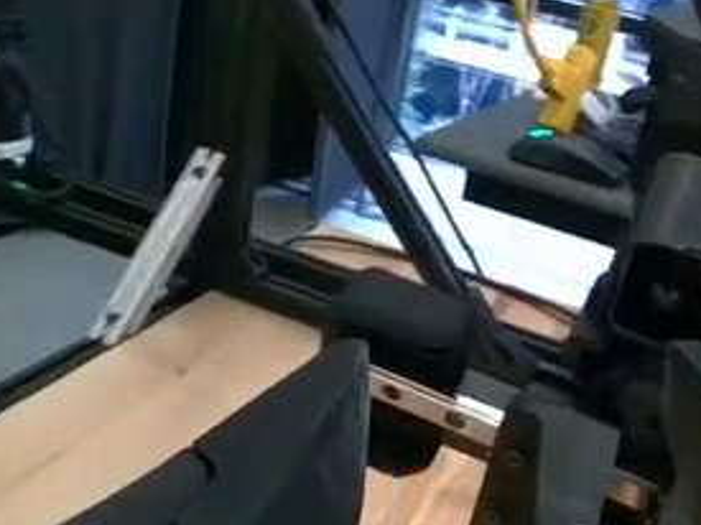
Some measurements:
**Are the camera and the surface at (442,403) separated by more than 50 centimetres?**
no

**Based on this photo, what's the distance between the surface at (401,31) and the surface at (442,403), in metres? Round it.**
The distance is about 3.26 metres.

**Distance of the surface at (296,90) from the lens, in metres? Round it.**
Somewhere near 0.61 metres.

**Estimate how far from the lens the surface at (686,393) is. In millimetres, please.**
That's 94 millimetres.

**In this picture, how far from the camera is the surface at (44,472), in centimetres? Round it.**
The depth is 44 centimetres.

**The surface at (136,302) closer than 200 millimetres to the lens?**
no

